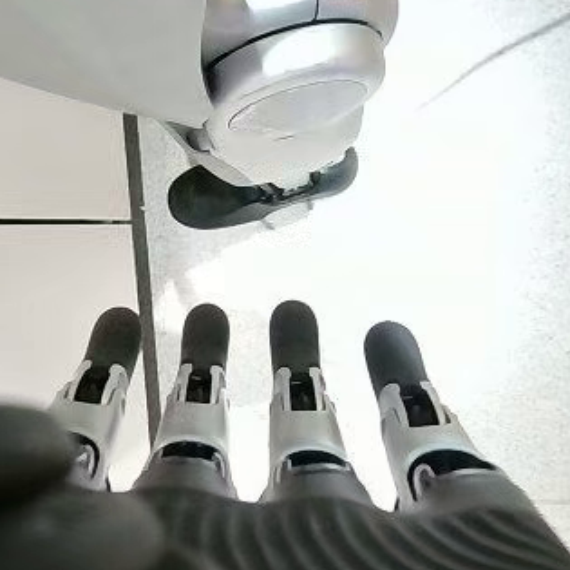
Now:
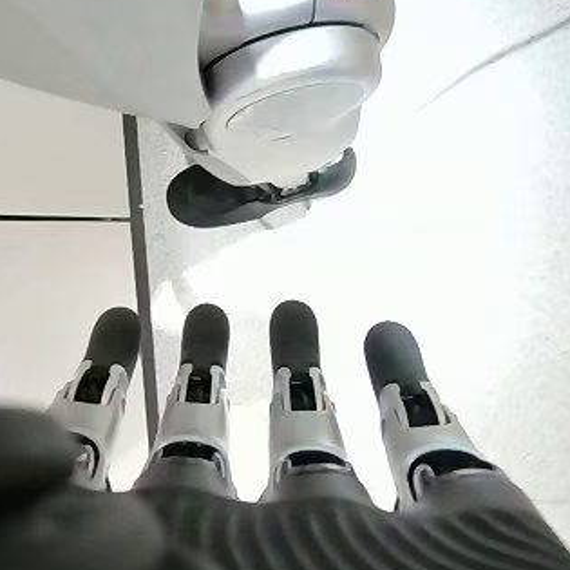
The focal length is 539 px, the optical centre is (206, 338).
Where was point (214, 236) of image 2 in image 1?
[216, 237]
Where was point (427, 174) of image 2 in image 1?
[429, 173]
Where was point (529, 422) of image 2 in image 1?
[532, 422]
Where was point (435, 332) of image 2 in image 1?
[434, 331]
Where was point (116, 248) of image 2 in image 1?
[117, 250]
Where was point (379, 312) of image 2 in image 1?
[378, 312]
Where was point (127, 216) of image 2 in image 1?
[128, 218]
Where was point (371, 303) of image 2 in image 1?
[371, 302]
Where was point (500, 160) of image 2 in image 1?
[502, 158]
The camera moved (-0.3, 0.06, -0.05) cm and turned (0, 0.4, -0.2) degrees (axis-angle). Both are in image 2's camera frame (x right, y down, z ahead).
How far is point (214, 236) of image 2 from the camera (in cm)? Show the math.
In image 1: (216, 237)
Lens distortion: small
Corrected for the turn = (216, 237) rotated by (0, -0.4, 0.2) degrees = (213, 237)
Shift in x = 213 - 214 = -1 px, too small to triangulate
Estimated depth ~ 57.6 cm
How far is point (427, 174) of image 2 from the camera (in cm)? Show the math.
In image 1: (429, 173)
Lens distortion: small
Corrected for the turn = (429, 173) rotated by (0, -0.4, 0.2) degrees = (425, 174)
Shift in x = 425 - 427 = -2 px, too small to triangulate
Estimated depth ~ 51.8 cm
